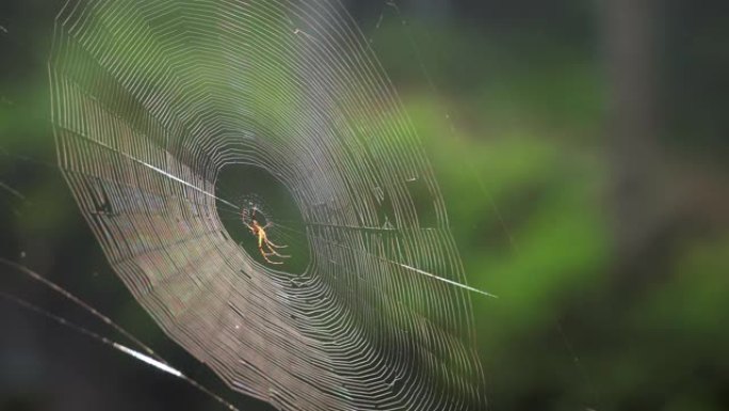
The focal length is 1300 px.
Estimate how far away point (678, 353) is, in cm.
47.8
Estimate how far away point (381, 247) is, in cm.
40.4
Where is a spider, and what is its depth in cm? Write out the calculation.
Pixel: (263, 238)
Edge pixels: (244, 210), (280, 263)
Apparent span = sqrt((280 - 244)^2 + (263 - 210)^2) = 64 px
Physical span ≈ 2.2 cm
Distance from the camera = focal length * physical span / apparent span = 1300 * 2.2 / 64 = 44.7 cm
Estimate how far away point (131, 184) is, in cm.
41.5
